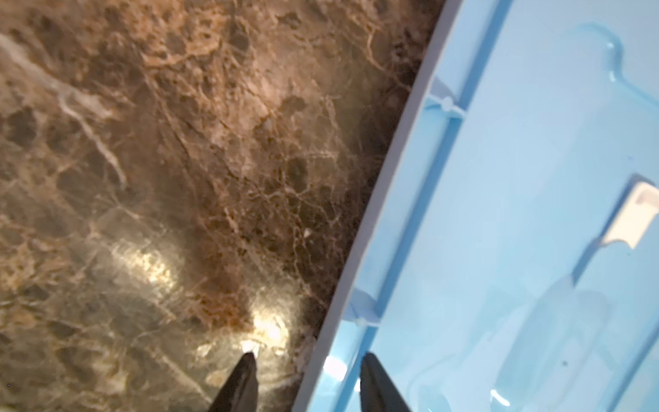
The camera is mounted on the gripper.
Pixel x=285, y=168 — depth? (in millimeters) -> 95 millimeters
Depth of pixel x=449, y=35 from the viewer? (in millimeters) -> 93 millimeters
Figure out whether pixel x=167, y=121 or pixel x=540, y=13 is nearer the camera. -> pixel x=167, y=121
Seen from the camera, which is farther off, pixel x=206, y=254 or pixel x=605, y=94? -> pixel x=605, y=94
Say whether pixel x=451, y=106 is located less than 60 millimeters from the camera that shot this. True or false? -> false
